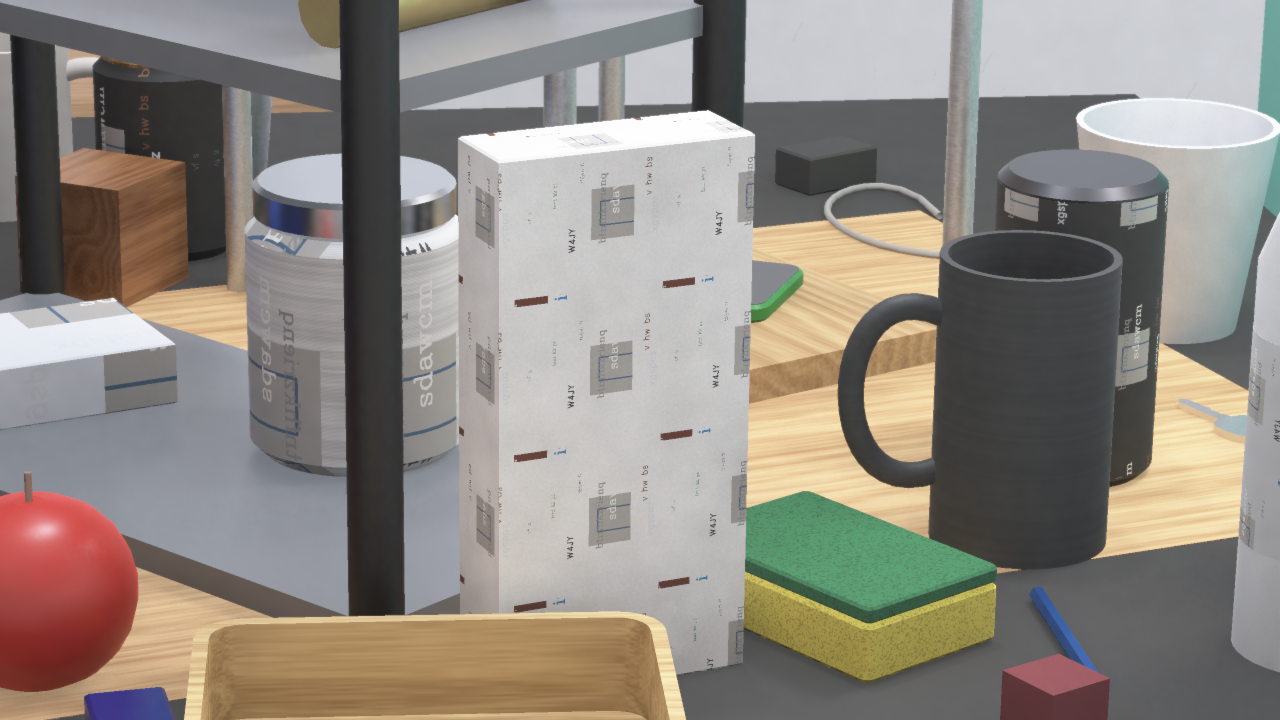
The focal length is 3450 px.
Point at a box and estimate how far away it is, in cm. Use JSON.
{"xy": [608, 374], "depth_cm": 112.3}
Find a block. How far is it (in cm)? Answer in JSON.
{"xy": [825, 165], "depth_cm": 175.1}
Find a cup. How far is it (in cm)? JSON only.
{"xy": [1197, 199], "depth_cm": 149.3}
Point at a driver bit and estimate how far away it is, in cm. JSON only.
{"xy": [1059, 628], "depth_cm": 119.9}
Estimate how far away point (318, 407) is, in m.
1.304
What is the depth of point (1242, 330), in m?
1.545
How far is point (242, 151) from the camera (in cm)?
156.0
